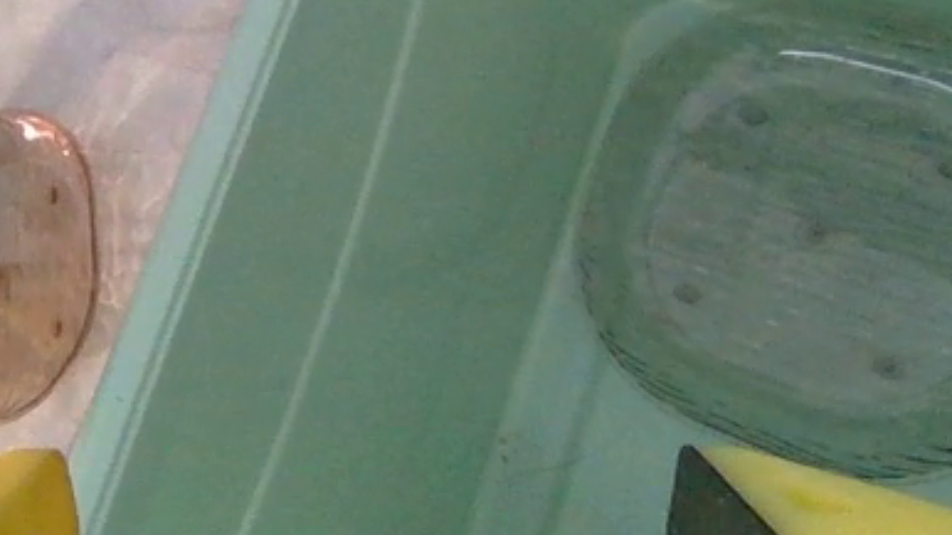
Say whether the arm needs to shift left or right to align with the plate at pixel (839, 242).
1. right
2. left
1.

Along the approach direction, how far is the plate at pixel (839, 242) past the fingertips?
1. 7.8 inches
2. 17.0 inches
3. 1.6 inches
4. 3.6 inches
1.

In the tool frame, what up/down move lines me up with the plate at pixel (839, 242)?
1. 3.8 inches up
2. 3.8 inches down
2.

